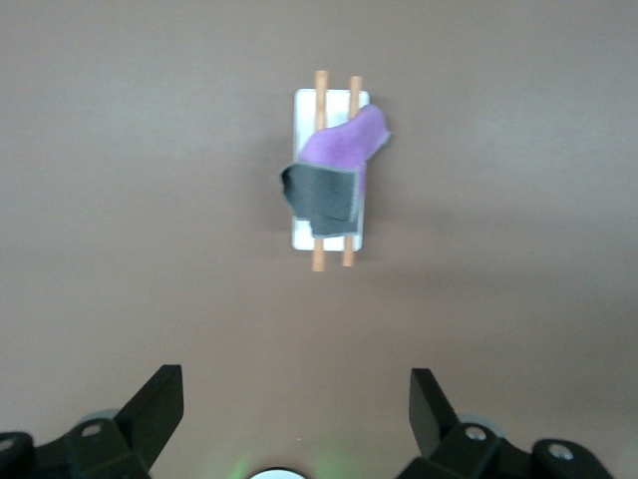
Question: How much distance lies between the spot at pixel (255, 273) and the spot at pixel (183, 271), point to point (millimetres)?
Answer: 116 millimeters

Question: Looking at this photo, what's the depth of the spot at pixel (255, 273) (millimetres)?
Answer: 624 millimeters

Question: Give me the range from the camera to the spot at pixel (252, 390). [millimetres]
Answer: 664 millimeters

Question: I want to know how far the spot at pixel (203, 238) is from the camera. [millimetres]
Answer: 612 millimeters

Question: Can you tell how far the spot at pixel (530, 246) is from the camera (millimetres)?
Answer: 618 millimeters

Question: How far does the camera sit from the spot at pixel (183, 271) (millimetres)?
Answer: 623 millimeters

